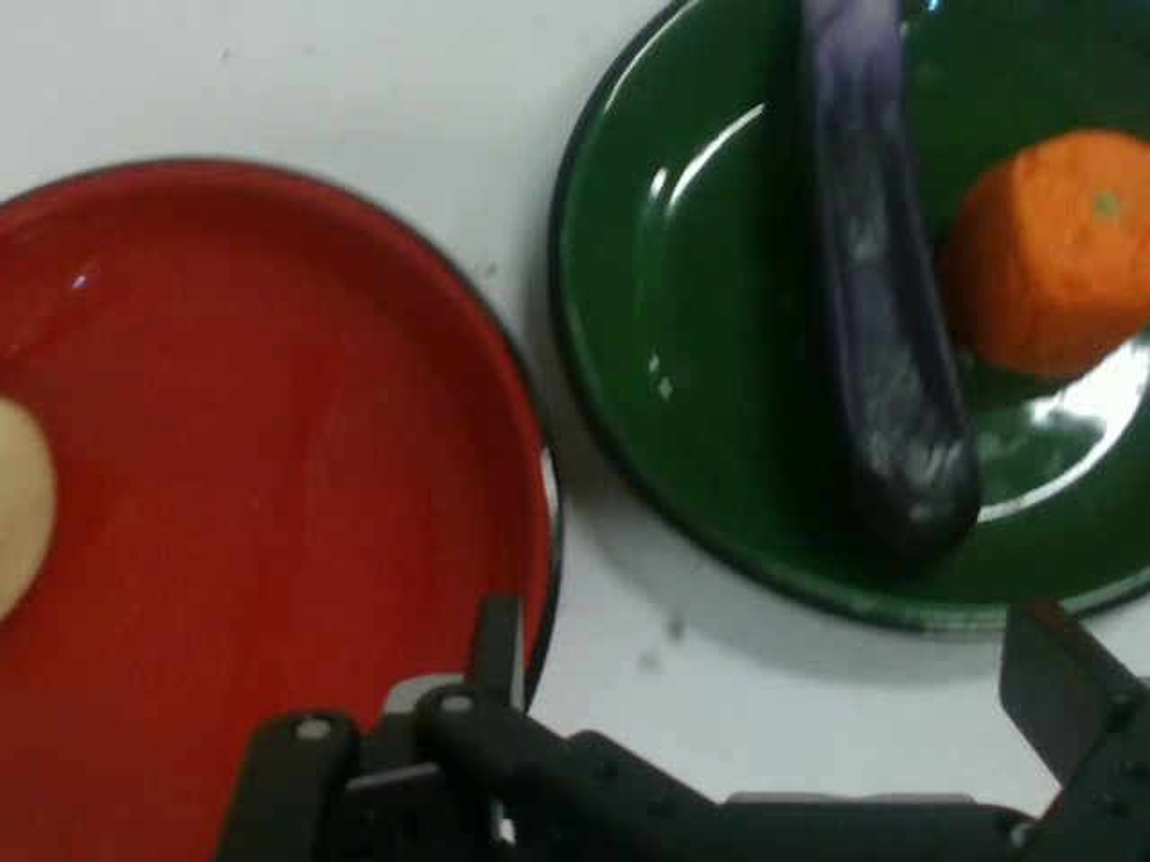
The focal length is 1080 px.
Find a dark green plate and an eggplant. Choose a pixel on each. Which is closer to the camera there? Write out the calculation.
Dark green plate: at (685, 288), depth ≈ 34.5 cm
Eggplant: at (917, 485), depth ≈ 28.7 cm
Comparison: 28.7 < 34.5
Answer: eggplant
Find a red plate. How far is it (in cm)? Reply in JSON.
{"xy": [281, 403], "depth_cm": 34.2}
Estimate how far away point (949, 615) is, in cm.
28.2
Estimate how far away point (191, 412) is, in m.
0.345
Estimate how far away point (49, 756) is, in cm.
31.8
